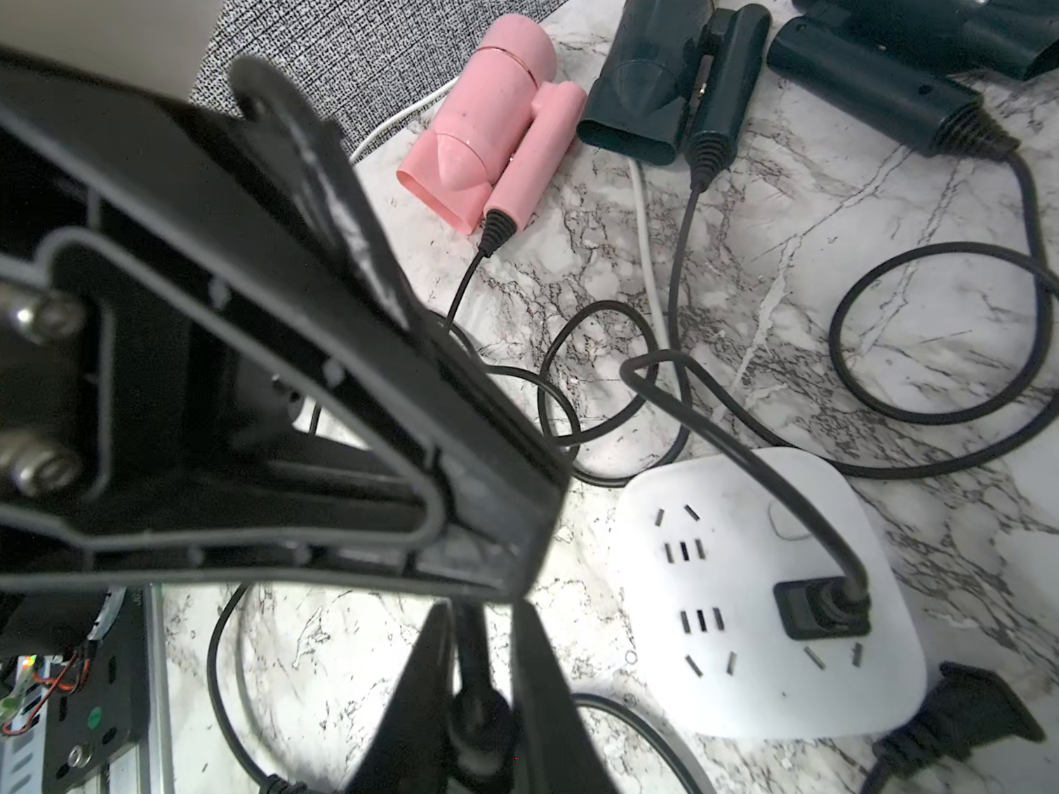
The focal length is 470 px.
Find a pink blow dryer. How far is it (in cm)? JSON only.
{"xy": [481, 163], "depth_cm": 35.6}
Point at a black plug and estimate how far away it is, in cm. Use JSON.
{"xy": [973, 710], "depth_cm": 15.9}
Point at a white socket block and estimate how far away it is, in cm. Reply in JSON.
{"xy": [710, 541], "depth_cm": 20.2}
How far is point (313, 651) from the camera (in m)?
0.274
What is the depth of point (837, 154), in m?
0.296
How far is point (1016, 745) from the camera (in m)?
0.168
